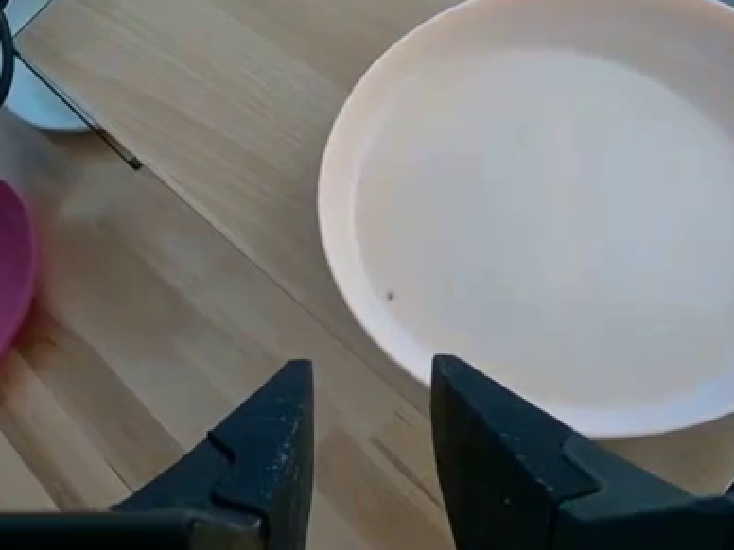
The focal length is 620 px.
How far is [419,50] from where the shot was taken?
26.2 centimetres

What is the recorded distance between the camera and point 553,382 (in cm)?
23.4

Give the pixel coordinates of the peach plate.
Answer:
(596, 193)

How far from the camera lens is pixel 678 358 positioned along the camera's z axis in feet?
0.758

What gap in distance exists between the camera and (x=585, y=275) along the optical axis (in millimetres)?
246

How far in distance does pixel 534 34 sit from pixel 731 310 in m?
0.134

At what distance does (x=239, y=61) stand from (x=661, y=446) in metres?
0.250

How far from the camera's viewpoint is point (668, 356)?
0.232m

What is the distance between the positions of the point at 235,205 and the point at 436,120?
97mm

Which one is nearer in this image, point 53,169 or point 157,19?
point 157,19

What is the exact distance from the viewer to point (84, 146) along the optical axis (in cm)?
48.6

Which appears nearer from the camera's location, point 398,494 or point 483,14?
point 483,14

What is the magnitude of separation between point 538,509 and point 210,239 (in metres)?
0.403

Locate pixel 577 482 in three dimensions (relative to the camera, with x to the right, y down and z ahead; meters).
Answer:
(0.021, 0.021, 0.065)

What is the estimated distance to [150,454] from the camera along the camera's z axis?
0.396m

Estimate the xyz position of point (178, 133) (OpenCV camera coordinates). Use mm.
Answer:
(-94, -70, 297)

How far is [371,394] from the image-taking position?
0.391 m

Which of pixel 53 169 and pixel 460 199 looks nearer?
pixel 460 199
